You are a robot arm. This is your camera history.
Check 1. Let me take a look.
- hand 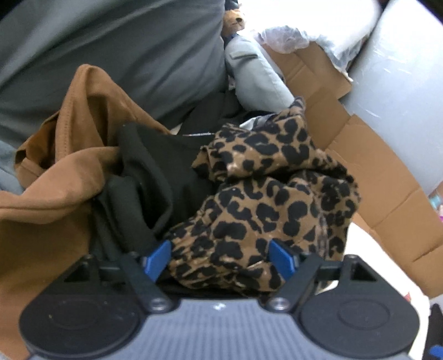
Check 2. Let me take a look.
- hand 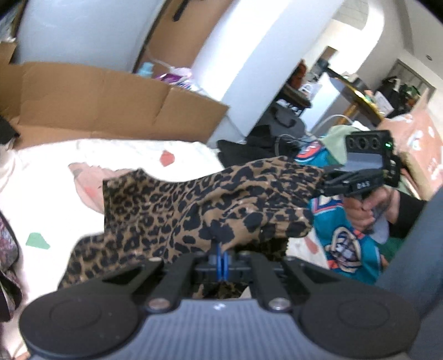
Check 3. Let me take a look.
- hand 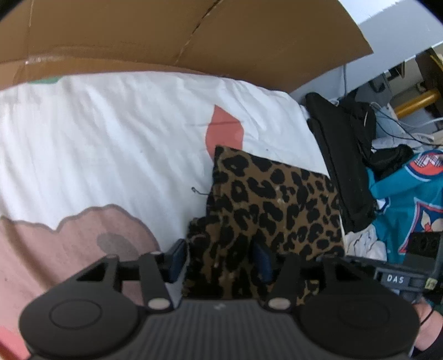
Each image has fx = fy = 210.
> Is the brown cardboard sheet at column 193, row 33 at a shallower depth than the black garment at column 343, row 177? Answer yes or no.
yes
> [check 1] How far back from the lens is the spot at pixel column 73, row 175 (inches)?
4.5 in
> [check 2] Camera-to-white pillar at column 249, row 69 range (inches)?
24.3 in
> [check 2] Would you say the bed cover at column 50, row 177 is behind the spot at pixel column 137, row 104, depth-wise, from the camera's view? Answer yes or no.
no
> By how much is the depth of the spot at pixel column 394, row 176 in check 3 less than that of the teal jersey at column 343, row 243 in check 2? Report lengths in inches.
7.0 in
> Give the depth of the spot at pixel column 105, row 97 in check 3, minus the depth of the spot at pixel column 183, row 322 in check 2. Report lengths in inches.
4.0 in
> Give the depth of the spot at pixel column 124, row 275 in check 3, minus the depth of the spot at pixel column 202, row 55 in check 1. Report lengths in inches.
-7.7 in
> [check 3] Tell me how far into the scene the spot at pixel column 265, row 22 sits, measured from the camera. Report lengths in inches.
6.4 in
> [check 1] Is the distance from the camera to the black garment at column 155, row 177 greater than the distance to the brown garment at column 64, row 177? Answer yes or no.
yes
